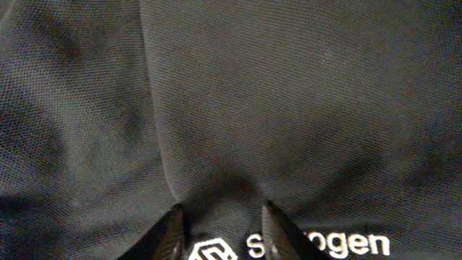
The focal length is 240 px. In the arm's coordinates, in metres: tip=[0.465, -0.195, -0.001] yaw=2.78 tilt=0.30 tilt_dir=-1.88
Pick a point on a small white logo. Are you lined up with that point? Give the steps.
Small white logo: at (211, 249)
Going straight down, the gripper lands at: (228, 215)
Error right in the picture ≈ -0.007 m
Error up in the picture ≈ -0.012 m
Picture right, in the arm's axes = (cos(yaw), sin(yaw)) = (cos(2.78), sin(2.78)) = (-0.935, 0.354)
Picture up, in the arm's axes = (-sin(yaw), cos(yaw)) = (-0.354, -0.935)
Move = error right × picture right + error up × picture up = -0.007 × (-0.935, 0.354) + (-0.012) × (-0.354, -0.935) = (0.011, 0.009) m
New position = tip + move = (0.465, -0.195) + (0.011, 0.009) = (0.476, -0.186) m
Distance to move = √(0.011² + 0.009²) = 0.014 m
Lined up (within 0.02 m)? 0.014 < 0.02, so yes
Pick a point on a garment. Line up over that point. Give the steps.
Garment: at (214, 105)
Going straight down, the gripper lands at: (228, 215)
Error right in the picture ≈ -0.006 m
Error up in the picture ≈ 0.045 m
Picture right, in the arm's axes = (cos(yaw), sin(yaw)) = (cos(2.78), sin(2.78)) = (-0.935, 0.354)
Picture up, in the arm's axes = (-sin(yaw), cos(yaw)) = (-0.354, -0.935)
Move = error right × picture right + error up × picture up = -0.006 × (-0.935, 0.354) + 0.045 × (-0.354, -0.935) = (-0.010, -0.044) m
New position = tip + move = (0.465, -0.195) + (-0.010, -0.044) = (0.455, -0.239) m
Distance to move = √((-0.010)² + (-0.044)²) = 0.045 m
Lined up before the move (within 0.02 m)? 0.045 ≥ 0.02, so no
